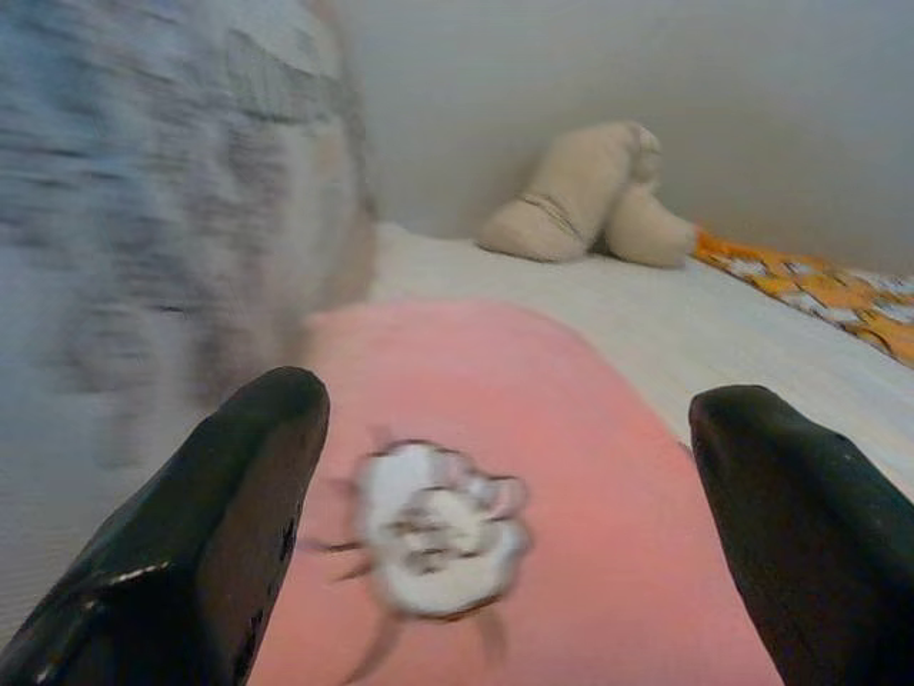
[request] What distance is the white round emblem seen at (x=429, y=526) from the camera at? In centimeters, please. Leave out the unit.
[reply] 23.4
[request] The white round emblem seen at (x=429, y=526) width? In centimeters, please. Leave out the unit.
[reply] 7.1
